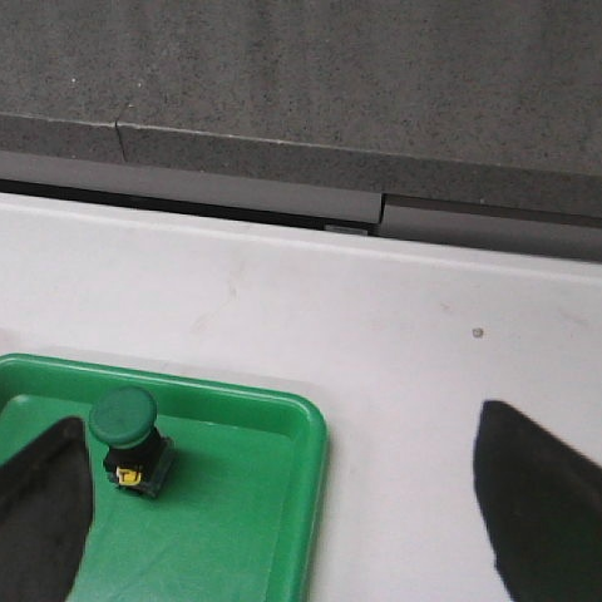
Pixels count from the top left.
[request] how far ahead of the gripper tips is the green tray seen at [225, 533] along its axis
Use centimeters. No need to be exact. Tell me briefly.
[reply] The axial distance from the jaws to the green tray seen at [225, 533] is 21 centimeters.
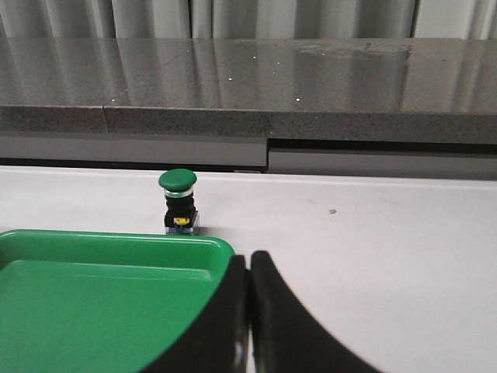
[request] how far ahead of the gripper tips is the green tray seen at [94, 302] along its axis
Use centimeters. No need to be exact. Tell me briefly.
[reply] The axial distance from the jaws to the green tray seen at [94, 302] is 18 centimeters.
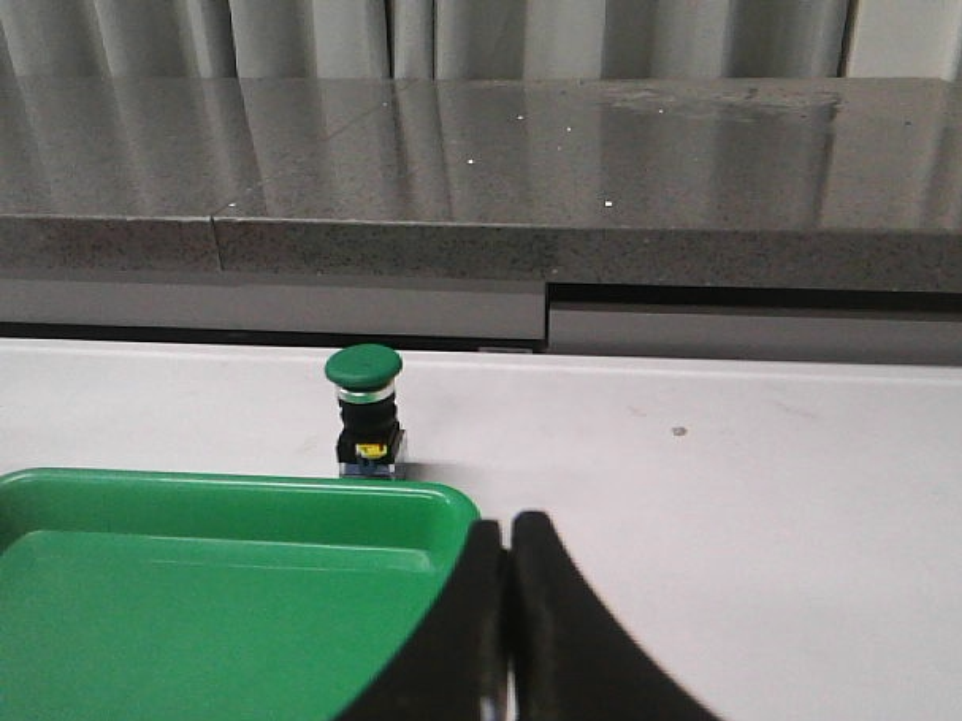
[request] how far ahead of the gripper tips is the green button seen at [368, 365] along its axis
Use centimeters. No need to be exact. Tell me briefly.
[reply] The axial distance from the jaws to the green button seen at [368, 365] is 26 centimeters.
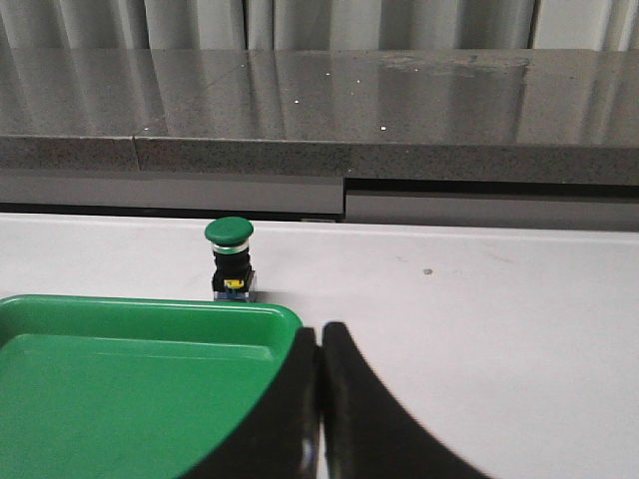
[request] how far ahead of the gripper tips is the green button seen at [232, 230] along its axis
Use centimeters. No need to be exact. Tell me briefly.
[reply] The axial distance from the jaws to the green button seen at [232, 230] is 26 centimeters.
